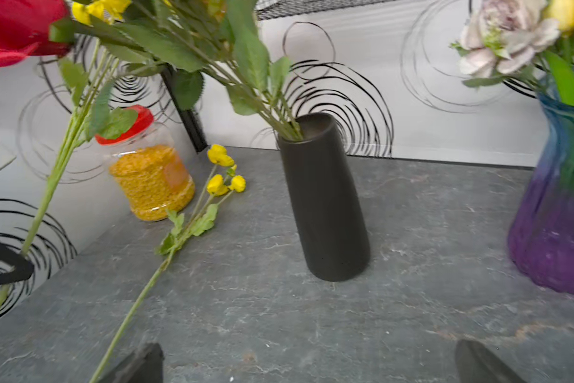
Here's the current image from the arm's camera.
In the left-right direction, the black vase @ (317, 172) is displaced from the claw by 6 mm to the right.
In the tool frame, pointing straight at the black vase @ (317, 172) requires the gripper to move down.
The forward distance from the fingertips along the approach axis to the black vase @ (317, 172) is 264 mm.
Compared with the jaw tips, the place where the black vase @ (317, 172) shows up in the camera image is higher.
